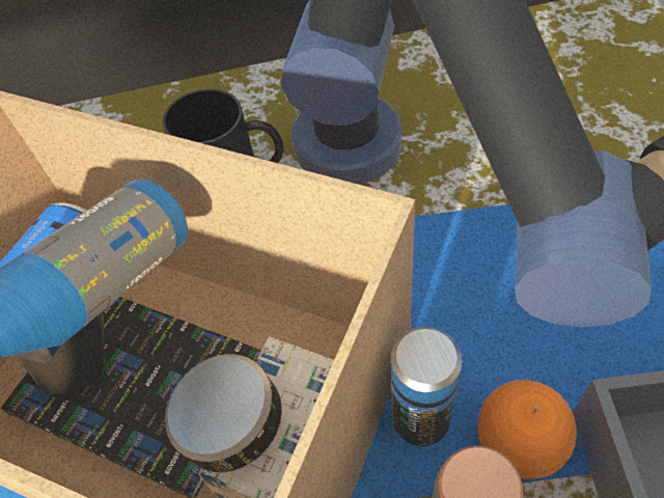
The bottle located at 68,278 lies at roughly 42 cm from the camera.
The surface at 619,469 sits 47 cm from the camera.
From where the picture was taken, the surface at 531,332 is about 62 cm away.
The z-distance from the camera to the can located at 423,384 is 45 cm.
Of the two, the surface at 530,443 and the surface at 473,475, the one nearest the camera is the surface at 473,475.
